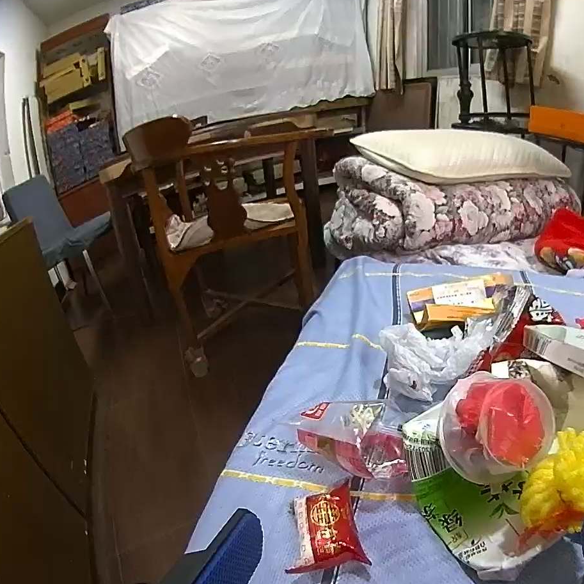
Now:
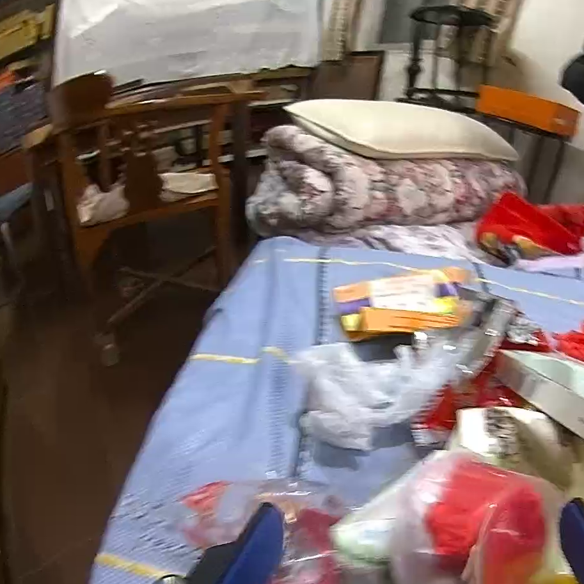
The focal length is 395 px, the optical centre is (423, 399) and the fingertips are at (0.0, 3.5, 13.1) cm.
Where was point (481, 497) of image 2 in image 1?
[486, 390]
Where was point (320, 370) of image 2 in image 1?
[396, 342]
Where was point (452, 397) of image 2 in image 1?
[490, 359]
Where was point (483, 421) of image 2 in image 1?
[508, 370]
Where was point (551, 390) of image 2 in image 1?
[553, 345]
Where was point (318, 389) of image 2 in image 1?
[395, 353]
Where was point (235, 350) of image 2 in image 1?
[330, 339]
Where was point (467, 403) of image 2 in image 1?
[498, 360]
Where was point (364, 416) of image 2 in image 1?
[427, 371]
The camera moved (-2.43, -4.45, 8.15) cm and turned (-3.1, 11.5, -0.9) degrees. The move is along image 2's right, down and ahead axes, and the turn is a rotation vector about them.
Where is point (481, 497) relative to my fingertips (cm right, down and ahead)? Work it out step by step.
Same point in image 1: (486, 390)
Lens distortion: small
With the camera's turn undone = (486, 390) rotated by (3.1, -11.5, 0.9) degrees = (407, 369)
Disparity in y = 369 − 497 = -128 px
Pixels from centre = 369 − 399 = -30 px
Depth = (focal length × move down − pixels from centre × move ahead) / disparity = (395 × (-4.45) − (-30) × 8.15) / (-128) = (-1757.75 − (-244.5)) / (-128) = -1513.25 / (-128) = 11.8 cm
Right of the camera = (x − centre x) × depth / focal length = (481 − 423) × 11.8 / 395 = 1.7 cm
Down from the camera = (y − centre y) × depth / focal length = (497 − 399) × 11.8 / 395 = 2.9 cm
Offset = (right, down, depth) − fingertips = (1.7, 2.9, 11.8) − (0.0, 3.5, 13.1) = (1.7, -0.6, -1.3) cm
Would closing now pinch that exact spot? yes
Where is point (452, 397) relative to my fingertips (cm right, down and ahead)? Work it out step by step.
Same point in image 1: (490, 359)
Lens distortion: small
With the camera's turn undone = (490, 359) rotated by (3.1, -11.5, 0.9) degrees = (411, 338)
Disparity in y = 338 − 397 = -59 px
Pixels from centre = 338 − 399 = -61 px
Depth = (focal length × move down − pixels from centre × move ahead) / disparity = (395 × (-4.45) − (-61) × 8.15) / (-59) = (-1757.75 − (-497.15)) / (-59) = -1260.6 / (-59) = 21.4 cm
Right of the camera = (x − centre x) × depth / focal length = (452 − 423) × 21.4 / 395 = 1.6 cm
Down from the camera = (y − centre y) × depth / focal length = (397 − 399) × 21.4 / 395 = -0.1 cm
Offset = (right, down, depth) − fingertips = (1.6, -0.1, 21.4) − (0.0, 3.5, 13.1) = (1.6, -3.6, 8.3) cm
Would closing now pinch that exact spot? no
